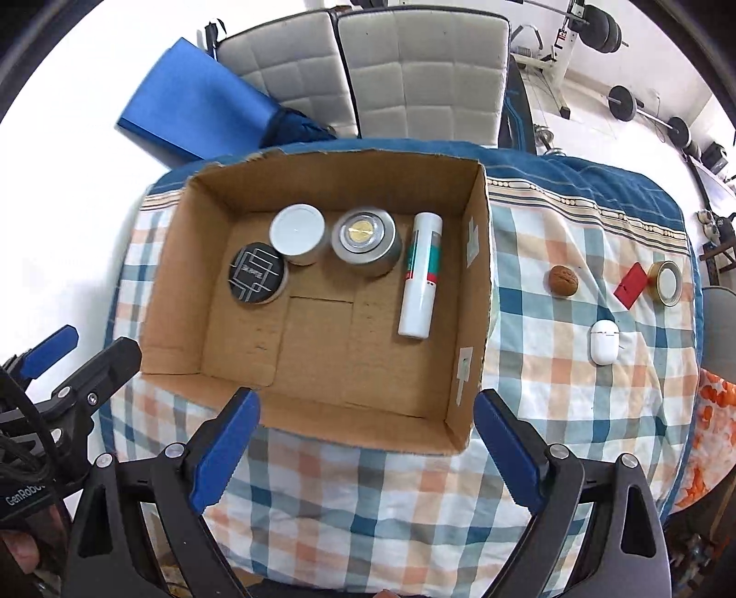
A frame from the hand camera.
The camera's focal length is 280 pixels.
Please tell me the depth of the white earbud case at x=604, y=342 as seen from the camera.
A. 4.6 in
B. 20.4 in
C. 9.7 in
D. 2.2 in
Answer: C
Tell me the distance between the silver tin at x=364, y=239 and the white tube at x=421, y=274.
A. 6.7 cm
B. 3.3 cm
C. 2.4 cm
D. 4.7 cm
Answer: A
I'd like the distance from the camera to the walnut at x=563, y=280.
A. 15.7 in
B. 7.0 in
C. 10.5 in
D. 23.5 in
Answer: C
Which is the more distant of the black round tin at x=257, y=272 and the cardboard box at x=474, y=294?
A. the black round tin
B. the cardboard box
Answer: A
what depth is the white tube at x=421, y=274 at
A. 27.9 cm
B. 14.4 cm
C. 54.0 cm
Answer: A
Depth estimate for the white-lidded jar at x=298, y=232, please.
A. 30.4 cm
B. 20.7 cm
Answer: A
